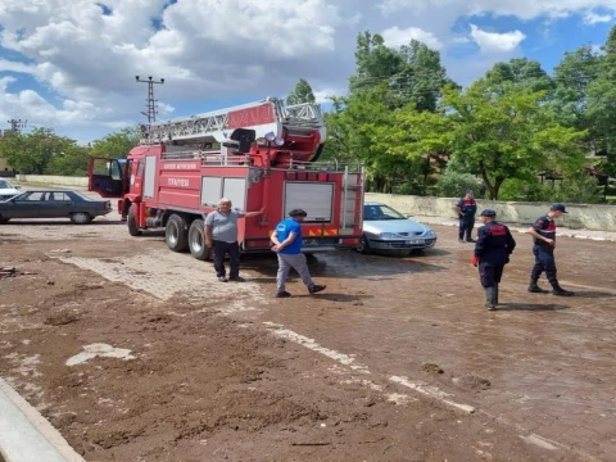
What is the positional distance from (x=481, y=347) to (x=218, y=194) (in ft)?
21.1

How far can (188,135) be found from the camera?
14811 mm

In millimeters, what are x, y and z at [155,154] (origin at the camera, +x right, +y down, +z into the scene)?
(-3859, -1944, 14547)

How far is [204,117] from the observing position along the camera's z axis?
14.0 meters

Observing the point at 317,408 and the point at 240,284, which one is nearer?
the point at 317,408

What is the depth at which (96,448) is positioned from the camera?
3.95 metres

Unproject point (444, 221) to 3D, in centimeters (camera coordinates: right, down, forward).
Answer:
(602, -42, 2446)

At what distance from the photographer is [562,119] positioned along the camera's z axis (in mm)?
35064

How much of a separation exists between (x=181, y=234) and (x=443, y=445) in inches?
394

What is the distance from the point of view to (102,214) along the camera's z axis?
21.5 metres

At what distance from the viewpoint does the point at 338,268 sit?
458 inches

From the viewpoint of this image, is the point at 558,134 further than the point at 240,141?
Yes

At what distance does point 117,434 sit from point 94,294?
5084 mm

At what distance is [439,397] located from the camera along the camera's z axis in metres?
4.75

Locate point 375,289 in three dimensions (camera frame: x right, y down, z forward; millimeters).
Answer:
(1145, 990, 9490)

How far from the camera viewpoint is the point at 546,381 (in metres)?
5.11

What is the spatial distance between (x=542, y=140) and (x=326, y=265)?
14593 millimetres

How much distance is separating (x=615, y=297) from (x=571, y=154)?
16885mm

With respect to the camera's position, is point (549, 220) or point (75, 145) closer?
point (549, 220)

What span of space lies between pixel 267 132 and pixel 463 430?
26.6ft

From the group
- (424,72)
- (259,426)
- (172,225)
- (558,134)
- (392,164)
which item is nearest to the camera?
(259,426)

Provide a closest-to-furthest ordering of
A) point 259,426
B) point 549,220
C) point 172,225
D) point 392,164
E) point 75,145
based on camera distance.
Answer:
point 259,426 → point 549,220 → point 172,225 → point 392,164 → point 75,145

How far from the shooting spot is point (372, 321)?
7.33 m
